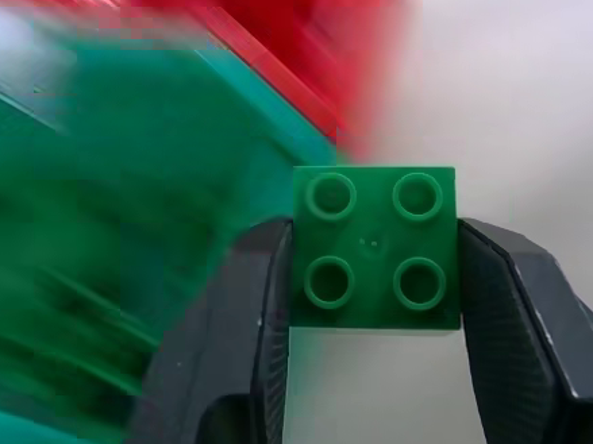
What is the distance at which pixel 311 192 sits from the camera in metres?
0.096

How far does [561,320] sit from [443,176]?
0.038 m

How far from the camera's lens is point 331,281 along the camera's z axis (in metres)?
0.093

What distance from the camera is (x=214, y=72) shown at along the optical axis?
0.167m

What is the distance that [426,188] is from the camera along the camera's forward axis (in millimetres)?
94

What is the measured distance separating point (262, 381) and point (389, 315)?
0.121 feet

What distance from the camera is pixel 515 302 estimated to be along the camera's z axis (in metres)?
0.065

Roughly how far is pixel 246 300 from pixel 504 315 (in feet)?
0.110

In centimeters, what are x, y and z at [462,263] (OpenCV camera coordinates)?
(2.8, 0.7, 8.9)

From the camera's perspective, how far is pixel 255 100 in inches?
6.54

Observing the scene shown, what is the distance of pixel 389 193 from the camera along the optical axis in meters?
0.094

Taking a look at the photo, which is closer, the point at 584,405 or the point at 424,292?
the point at 584,405

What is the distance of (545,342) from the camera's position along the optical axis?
0.059m

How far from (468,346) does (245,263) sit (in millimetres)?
40

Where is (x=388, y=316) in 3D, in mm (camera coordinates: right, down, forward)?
(16, 16, 91)

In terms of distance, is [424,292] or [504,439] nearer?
[504,439]

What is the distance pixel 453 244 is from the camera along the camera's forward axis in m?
0.091

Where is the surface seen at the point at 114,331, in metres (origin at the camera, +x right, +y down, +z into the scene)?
(-0.058, 0.035, 0.177)
